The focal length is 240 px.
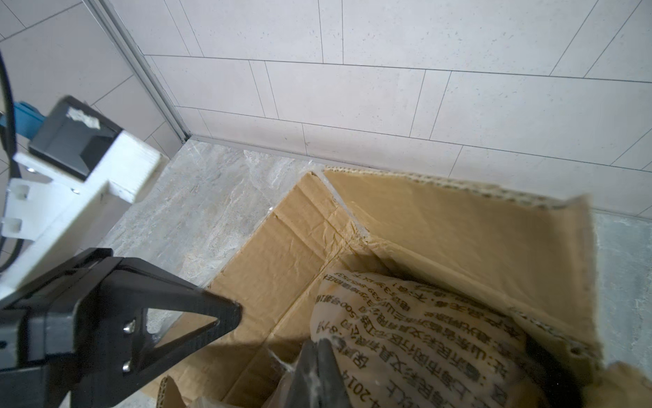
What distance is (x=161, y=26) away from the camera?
0.488 metres

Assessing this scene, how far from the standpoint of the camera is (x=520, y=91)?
0.382 meters

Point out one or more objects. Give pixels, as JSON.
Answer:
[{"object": "brown crinkly printed bag", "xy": [407, 338]}]

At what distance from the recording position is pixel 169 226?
1.649 ft

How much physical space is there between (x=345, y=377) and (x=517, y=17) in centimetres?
43.0

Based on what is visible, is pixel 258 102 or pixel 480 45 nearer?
pixel 480 45

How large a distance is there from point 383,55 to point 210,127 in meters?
0.501

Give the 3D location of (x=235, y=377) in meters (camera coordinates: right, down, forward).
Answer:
(-0.071, 0.127, 0.174)

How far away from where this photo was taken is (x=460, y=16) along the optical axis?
1.117 ft

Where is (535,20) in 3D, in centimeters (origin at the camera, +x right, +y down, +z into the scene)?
(25.6, -20.9, 32.3)

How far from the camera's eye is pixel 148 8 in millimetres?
467

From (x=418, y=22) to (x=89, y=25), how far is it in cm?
63.4

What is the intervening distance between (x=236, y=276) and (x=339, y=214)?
0.089m

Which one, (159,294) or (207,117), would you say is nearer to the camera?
(159,294)

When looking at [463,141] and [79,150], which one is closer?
[79,150]

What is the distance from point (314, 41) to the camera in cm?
41.9

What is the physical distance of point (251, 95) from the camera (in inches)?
21.35

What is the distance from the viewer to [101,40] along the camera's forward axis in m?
0.501
